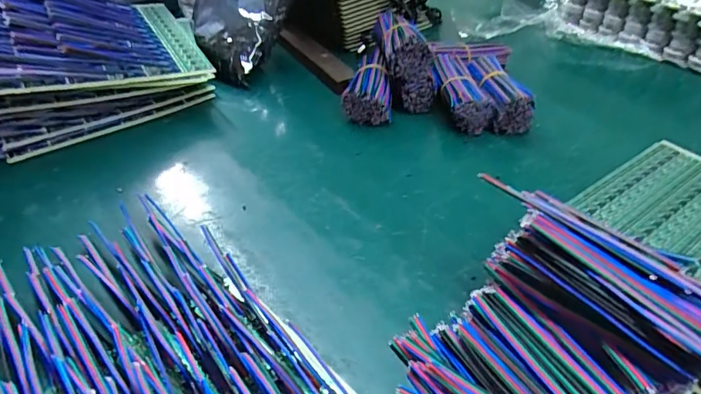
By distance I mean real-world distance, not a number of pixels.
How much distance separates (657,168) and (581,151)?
75mm

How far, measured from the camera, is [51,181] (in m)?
0.374

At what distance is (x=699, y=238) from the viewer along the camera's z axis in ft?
0.970

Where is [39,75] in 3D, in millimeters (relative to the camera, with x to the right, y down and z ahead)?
(-251, -98, 374)

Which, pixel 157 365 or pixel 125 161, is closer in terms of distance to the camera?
pixel 157 365

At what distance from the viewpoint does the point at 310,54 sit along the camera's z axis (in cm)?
55.4

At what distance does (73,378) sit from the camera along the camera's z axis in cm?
23.8

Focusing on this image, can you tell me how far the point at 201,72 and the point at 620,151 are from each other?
0.398 m

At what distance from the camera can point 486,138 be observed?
442 millimetres

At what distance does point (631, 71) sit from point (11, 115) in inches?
27.36

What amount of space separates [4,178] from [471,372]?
0.388 metres

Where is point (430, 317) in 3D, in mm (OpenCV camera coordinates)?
(49, 73, 281)

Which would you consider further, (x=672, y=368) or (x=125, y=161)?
(x=125, y=161)

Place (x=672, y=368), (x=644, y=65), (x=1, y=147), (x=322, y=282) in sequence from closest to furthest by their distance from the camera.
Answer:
(x=672, y=368), (x=322, y=282), (x=1, y=147), (x=644, y=65)

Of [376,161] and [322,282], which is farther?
[376,161]

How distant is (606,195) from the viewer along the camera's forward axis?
12.89 inches

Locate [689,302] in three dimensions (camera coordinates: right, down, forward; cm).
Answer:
(15.9, 4.9, 21.8)

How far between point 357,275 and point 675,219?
0.706ft

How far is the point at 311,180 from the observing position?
0.386 metres

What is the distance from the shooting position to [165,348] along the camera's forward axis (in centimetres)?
25.5

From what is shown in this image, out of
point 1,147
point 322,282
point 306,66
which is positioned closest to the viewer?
point 322,282

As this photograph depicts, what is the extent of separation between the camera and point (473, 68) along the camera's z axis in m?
0.493

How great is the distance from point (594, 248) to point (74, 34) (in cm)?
44.6
